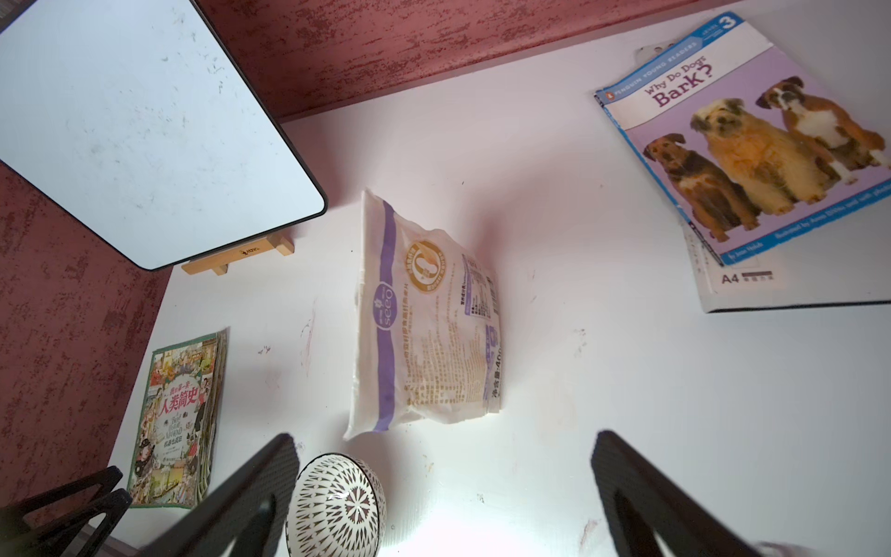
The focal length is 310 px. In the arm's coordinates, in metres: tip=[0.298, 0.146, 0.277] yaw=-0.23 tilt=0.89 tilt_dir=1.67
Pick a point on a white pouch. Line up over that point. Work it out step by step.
White pouch: at (428, 358)
Spot straight below the gripper: (536, 415)
Error right in the picture ≈ -0.062 m
Error up in the picture ≈ 0.041 m
Picture right, in the arm's axes = (cos(yaw), sin(yaw)) = (cos(-0.23), sin(-0.23)) = (0.974, -0.228)
Picture up, in the arm's axes = (-sin(yaw), cos(yaw)) = (0.228, 0.974)
Move = error right · picture right + error up · picture up = -0.062 · (0.974, -0.228) + 0.041 · (0.228, 0.974) = (-0.051, 0.054) m
New position = tip + move = (0.298, 0.146) + (-0.051, 0.054) = (0.247, 0.200) m
Distance to move = √((-0.051)² + 0.054²) = 0.074 m
Lined up to begin with (within 0.02 m)? 0.074 ≥ 0.02, so no
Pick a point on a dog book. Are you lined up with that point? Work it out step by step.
Dog book: at (753, 147)
Spot straight below the gripper: (536, 415)
Error right in the picture ≈ 0.228 m
Error up in the picture ≈ 0.227 m
Picture right, in the arm's axes = (cos(yaw), sin(yaw)) = (cos(-0.23), sin(-0.23)) = (0.974, -0.228)
Picture up, in the arm's axes = (-sin(yaw), cos(yaw)) = (0.228, 0.974)
Move = error right · picture right + error up · picture up = 0.228 · (0.974, -0.228) + 0.227 · (0.228, 0.974) = (0.274, 0.169) m
New position = tip + move = (0.298, 0.146) + (0.274, 0.169) = (0.572, 0.315) m
Distance to move = √(0.274² + 0.169²) = 0.322 m
Lined up (within 0.02 m)? 0.322 ≥ 0.02, so no
